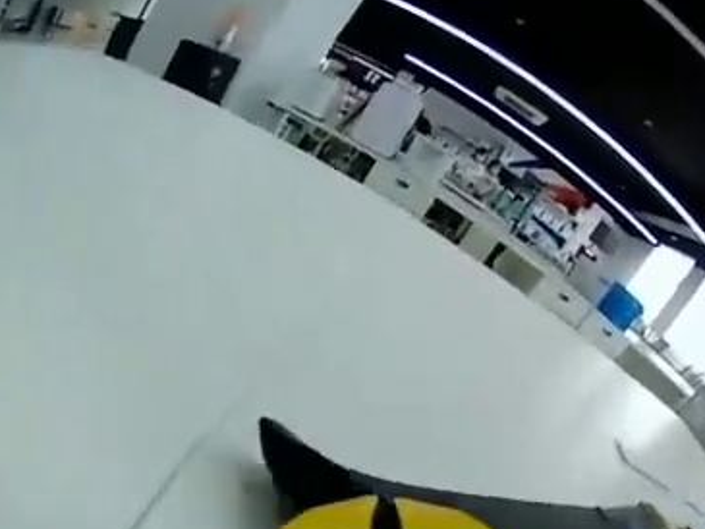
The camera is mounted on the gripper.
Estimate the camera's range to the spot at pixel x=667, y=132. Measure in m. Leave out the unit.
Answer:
3.312
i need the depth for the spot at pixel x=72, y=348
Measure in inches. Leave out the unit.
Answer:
6.6
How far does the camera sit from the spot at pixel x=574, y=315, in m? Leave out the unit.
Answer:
2.244
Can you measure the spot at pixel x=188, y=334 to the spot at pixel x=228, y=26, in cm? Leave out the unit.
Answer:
244.0
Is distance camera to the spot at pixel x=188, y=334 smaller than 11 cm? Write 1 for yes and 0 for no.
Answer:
0
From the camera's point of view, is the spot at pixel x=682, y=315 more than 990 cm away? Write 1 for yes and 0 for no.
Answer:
0
